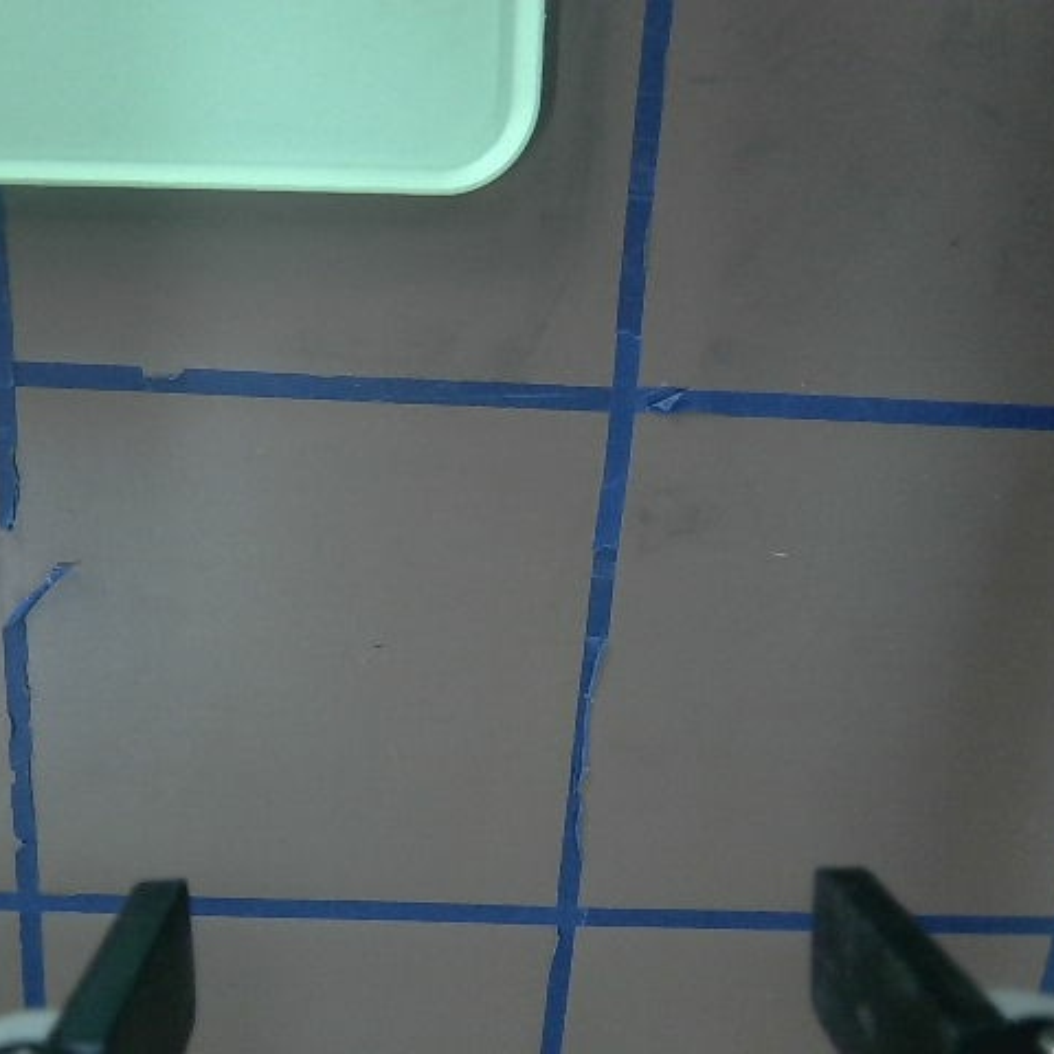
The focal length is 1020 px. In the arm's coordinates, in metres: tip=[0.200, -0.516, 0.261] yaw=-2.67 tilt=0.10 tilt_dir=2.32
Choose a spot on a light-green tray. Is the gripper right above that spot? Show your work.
Light-green tray: at (407, 97)
Going straight down, the gripper lands at: (434, 542)
Offset right in the image ~ -0.007 m
Offset up in the image ~ 0.170 m
Image right, in the arm's axes = (cos(yaw), sin(yaw)) = (cos(-2.67), sin(-2.67)) = (-0.891, -0.454)
Image up, in the arm's axes = (-sin(yaw), cos(yaw)) = (0.454, -0.891)
Move = offset right * image right + offset up * image up = -0.007 * (-0.891, -0.454) + 0.170 * (0.454, -0.891) = (0.083, -0.148) m
New position = tip + move = (0.200, -0.516) + (0.083, -0.148) = (0.283, -0.664) m
Length of the move = sqrt(0.083**2 + (-0.148)**2) = 0.170 m
Lined up (within 0.02 m)? 0.170 >= 0.02, so no
